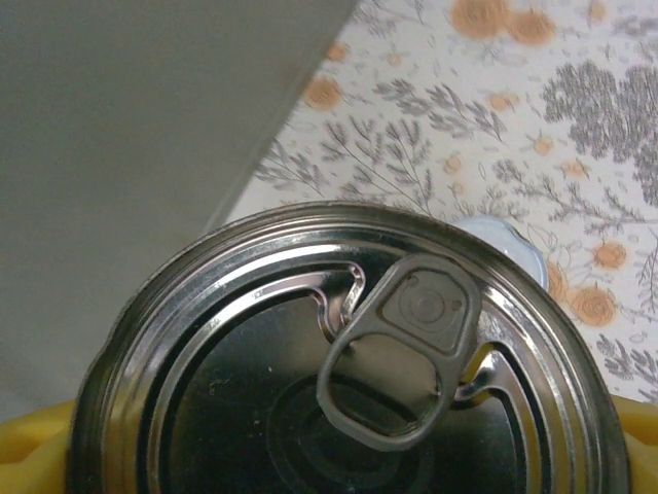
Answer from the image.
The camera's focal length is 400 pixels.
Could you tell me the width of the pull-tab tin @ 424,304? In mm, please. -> 19 mm
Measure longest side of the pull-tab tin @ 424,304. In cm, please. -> 3.1 cm
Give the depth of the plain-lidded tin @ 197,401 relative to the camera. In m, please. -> 0.066 m
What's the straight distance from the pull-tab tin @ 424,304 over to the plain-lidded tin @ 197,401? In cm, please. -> 4.0 cm
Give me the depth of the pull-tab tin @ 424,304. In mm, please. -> 62 mm
